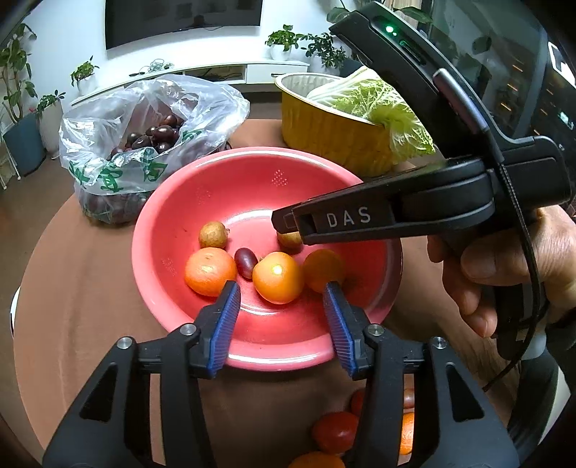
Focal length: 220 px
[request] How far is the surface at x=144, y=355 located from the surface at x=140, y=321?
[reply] The direct distance between the surface at x=144, y=355 and the surface at x=140, y=321 works out to 10.6 cm.
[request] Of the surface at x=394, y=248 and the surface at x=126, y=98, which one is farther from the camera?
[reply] Comparing the surface at x=394, y=248 and the surface at x=126, y=98, the more distant object is the surface at x=126, y=98.
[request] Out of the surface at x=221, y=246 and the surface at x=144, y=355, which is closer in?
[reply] Measured from the camera, the closer of the surface at x=221, y=246 and the surface at x=144, y=355 is the surface at x=144, y=355.
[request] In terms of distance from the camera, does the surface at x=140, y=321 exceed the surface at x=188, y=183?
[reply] No
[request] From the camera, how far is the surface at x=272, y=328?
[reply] The camera sees the surface at x=272, y=328 at a depth of 14.7 cm.
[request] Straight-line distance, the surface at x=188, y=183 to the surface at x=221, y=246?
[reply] The segment joining the surface at x=188, y=183 and the surface at x=221, y=246 has a length of 6.3 cm.
